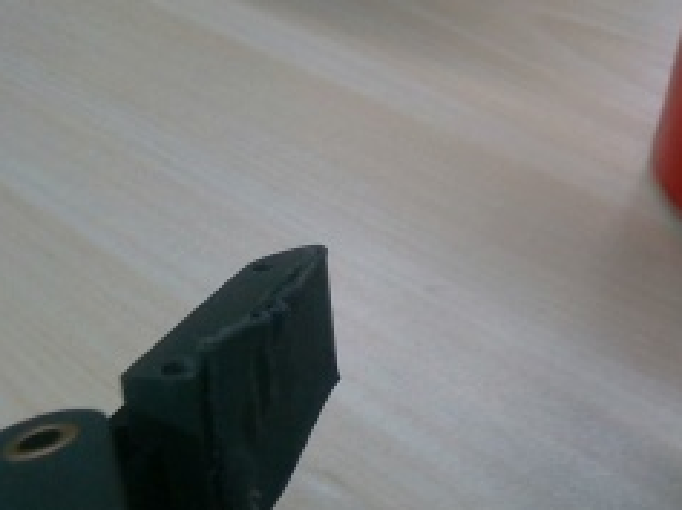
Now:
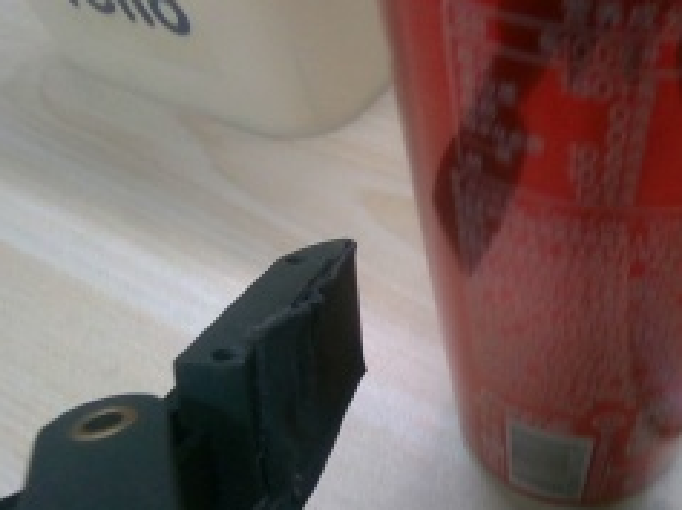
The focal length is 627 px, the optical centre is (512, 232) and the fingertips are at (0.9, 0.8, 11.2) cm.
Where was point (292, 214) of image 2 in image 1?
[476, 29]
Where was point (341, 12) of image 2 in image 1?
out of view
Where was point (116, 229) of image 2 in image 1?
[320, 30]
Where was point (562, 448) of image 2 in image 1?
out of view
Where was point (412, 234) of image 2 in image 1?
[591, 49]
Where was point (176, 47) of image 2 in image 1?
out of view
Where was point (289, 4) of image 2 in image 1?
out of view
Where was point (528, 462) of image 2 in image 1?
out of view
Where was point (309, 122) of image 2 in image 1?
out of view
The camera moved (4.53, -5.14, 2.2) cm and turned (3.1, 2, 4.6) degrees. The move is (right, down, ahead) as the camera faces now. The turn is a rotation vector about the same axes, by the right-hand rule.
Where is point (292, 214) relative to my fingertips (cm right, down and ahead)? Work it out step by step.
In image 1: (476, 29)
Lens distortion: small
Corrected for the turn = (476, 29) rotated by (-3.1, -2, -4.6) degrees = (440, 70)
Shift in x = 440 - 292 = 148 px
Pixels from centre = 440 - 512 = -72 px
Depth = (focal length * move right - pixels from centre * move ahead) / shift = (627 * 4.53 - (-72) * 2.2) / 148 = (2840.31 - (-158.4)) / 148 = 2998.71 / 148 = 20.3 cm
Right of the camera = (x - centre x) * depth / focal length = (292 - 512) * 20.3 / 627 = -7.1 cm
Down from the camera = (y - centre y) * depth / focal length = (214 - 232) * 20.3 / 627 = -0.6 cm
From the fingertips = (right, down, depth) - fingertips = (-7.1, -0.6, 20.3) - (0.9, 0.8, 11.2) = (-8.0, -1.4, 9.1) cm
Between the fingers? no
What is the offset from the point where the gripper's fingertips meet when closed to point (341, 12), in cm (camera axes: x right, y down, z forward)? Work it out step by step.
In image 1: out of view, so can't triangulate
Depth ~ 20.0 cm
Right of the camera = (x - centre x) * depth / focal length = (341 - 512) * 20.0 / 627 = -5.5 cm
Down from the camera = (y - centre y) * depth / focal length = (12 - 232) * 20.0 / 627 = -7.0 cm
From the fingertips = (right, down, depth) - fingertips = (-5.5, -7.0, 20.0) - (0.9, 0.8, 11.2) = (-6.4, -7.8, 8.8) cm
Between the fingers? no
